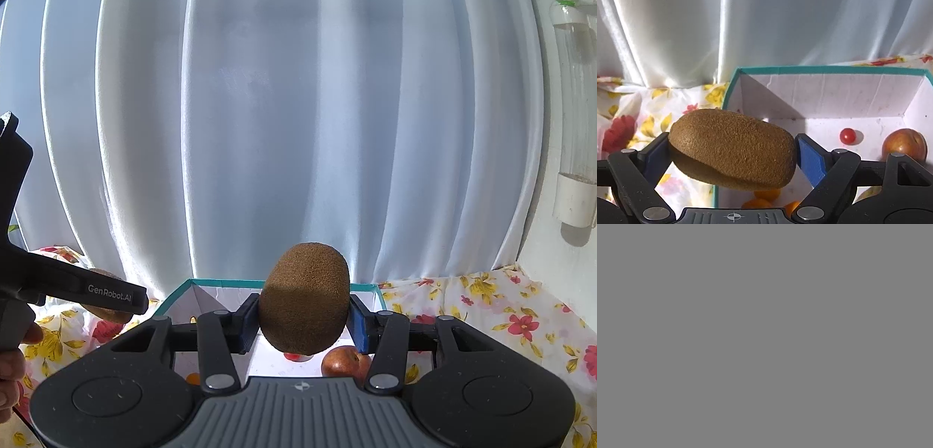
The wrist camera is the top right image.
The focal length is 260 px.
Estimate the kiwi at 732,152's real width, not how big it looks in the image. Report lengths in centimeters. About 3.9 cm.
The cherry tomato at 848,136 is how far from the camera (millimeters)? About 345 mm.
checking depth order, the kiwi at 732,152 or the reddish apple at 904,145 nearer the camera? The kiwi.
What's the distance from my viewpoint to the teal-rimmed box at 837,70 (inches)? About 13.0 in.
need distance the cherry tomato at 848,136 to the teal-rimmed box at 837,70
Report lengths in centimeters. About 9.9 cm.
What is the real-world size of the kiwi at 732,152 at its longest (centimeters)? About 6.8 cm.
